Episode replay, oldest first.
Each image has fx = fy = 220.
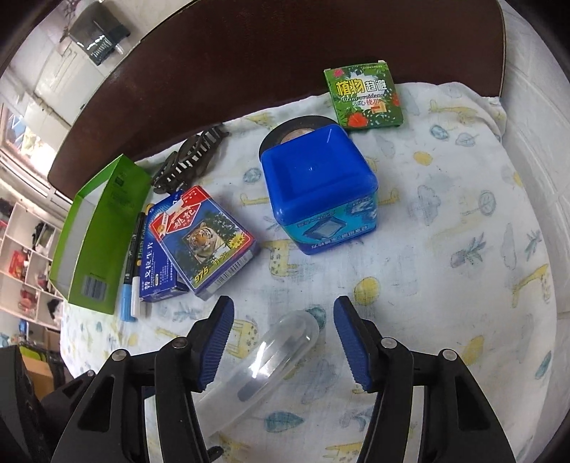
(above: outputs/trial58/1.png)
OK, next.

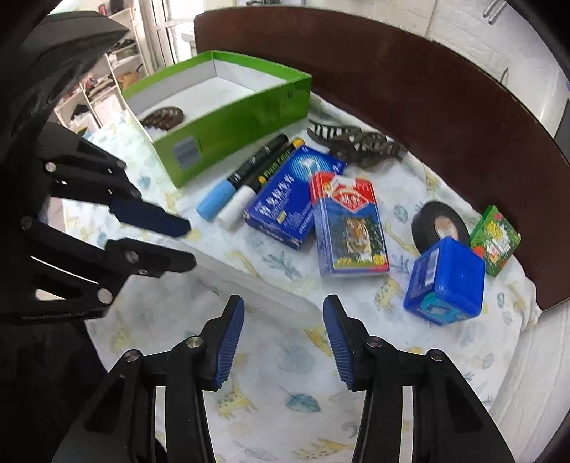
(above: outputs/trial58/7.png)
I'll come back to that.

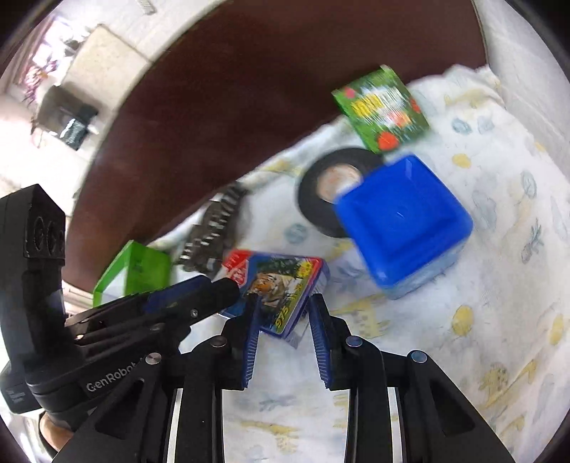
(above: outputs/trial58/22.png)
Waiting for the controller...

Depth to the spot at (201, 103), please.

approximately 15.8 centimeters

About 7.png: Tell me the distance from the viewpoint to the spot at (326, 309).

approximately 10.8 centimeters

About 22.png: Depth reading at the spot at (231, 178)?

approximately 23.8 centimeters

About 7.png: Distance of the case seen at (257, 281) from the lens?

approximately 17.6 centimeters

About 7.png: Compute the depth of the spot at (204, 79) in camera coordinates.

approximately 34.5 centimeters

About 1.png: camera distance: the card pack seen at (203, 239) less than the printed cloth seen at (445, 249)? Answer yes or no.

no

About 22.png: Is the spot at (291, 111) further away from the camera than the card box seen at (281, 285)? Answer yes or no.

yes

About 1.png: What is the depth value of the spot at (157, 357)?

approximately 6.4 centimeters

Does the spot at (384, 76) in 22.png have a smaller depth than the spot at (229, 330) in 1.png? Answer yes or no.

no

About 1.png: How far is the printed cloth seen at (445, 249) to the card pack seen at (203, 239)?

approximately 16.4 centimeters

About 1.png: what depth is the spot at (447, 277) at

approximately 10.4 centimeters

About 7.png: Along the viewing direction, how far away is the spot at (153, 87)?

approximately 28.3 centimeters

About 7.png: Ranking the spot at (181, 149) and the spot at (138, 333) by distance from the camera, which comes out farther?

the spot at (181, 149)

